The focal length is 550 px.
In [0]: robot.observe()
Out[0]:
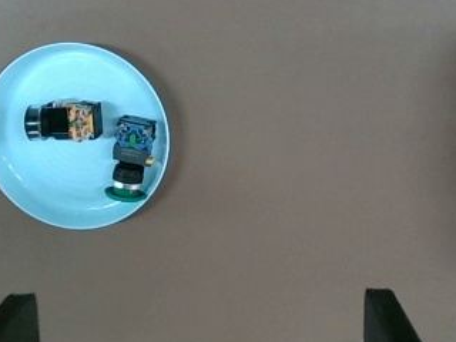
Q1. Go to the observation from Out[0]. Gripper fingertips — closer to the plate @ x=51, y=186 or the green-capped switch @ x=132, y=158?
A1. That would be the green-capped switch.

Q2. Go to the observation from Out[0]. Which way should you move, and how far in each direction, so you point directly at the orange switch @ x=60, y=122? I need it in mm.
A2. The offset is 157 millimeters to the left and 5 millimeters up.

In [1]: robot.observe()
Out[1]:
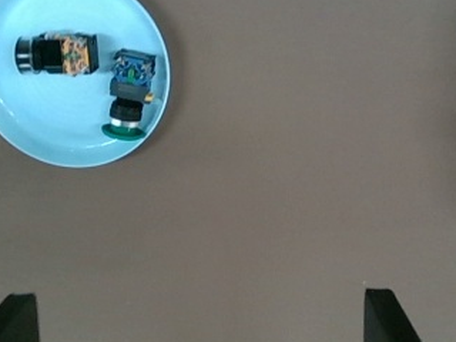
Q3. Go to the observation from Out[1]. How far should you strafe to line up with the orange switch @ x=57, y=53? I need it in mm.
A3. 148 millimeters to the left to line up with the orange switch @ x=57, y=53.

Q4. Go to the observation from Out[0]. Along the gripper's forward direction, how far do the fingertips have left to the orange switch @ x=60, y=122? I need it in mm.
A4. 351 millimeters forward.

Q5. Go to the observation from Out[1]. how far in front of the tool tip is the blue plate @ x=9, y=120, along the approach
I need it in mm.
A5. Roughly 361 millimeters.

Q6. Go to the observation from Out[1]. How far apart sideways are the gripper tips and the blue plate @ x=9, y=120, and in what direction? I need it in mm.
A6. Roughly 210 millimeters to the left for the blue plate @ x=9, y=120.

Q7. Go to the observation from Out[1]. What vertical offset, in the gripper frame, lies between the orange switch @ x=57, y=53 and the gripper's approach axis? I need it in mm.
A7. Go 69 millimeters up.

